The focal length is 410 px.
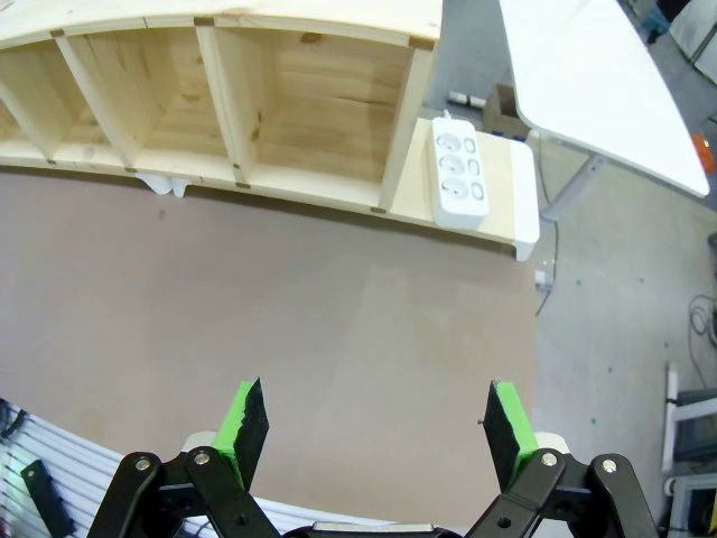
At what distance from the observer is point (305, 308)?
545 mm

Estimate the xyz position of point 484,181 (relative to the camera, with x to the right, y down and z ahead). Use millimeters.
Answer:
(193, -150, 595)

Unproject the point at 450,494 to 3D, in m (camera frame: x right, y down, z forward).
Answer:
(0.118, 0.279, 0.464)

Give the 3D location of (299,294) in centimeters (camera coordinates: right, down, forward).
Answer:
(-8.2, 2.2, 55.1)

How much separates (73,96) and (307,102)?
42.2 centimetres

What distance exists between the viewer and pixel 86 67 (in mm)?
357

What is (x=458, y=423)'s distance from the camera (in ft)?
1.647

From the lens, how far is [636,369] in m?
1.494

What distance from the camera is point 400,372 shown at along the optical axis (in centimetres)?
52.3

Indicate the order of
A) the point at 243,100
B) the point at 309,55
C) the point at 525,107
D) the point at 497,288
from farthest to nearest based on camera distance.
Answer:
the point at 525,107 > the point at 497,288 > the point at 309,55 > the point at 243,100

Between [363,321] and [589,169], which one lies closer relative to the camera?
[363,321]

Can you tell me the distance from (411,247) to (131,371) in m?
0.438

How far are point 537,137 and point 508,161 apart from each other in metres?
1.651

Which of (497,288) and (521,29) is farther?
(521,29)

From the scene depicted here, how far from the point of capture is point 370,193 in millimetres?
540

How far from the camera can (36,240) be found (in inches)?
21.30

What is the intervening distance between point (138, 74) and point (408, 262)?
1.585 ft

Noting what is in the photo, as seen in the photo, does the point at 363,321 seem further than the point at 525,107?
No

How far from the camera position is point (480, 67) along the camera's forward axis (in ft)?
7.034

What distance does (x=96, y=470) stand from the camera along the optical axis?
53.0 centimetres

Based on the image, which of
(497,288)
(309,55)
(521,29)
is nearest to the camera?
(309,55)

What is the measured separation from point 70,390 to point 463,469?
0.557 metres

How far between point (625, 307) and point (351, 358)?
5.430 feet
